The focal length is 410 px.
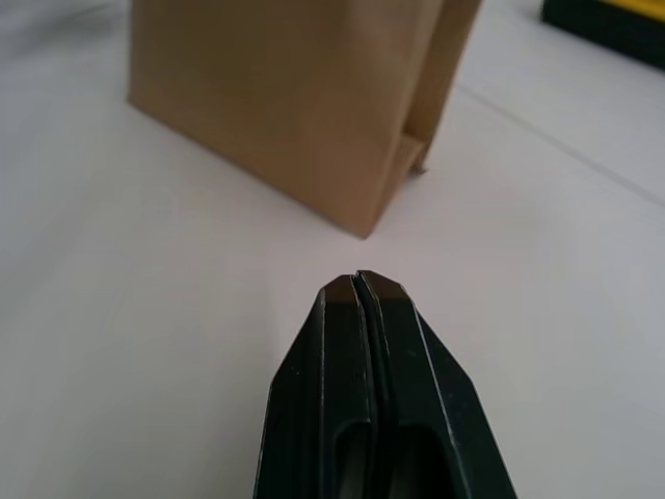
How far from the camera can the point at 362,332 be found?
0.069 metres

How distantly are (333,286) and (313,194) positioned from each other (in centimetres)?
12.8

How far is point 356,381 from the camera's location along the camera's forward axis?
0.198 feet

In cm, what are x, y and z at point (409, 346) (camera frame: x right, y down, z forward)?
(1.3, 1.6, 6.5)

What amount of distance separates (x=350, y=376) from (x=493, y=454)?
0.071 ft

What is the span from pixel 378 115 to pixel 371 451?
0.141 metres

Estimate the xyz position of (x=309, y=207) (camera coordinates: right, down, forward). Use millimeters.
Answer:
(-9, -21, 212)

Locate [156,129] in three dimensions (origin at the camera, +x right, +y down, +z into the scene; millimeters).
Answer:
(-97, -68, 233)

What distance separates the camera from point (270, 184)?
0.715 ft

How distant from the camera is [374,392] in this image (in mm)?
60

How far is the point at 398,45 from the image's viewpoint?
0.154 m

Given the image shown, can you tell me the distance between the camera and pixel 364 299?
0.077 meters

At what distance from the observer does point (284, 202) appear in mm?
211

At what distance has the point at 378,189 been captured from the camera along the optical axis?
0.190 m

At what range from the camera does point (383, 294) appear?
7.6 cm
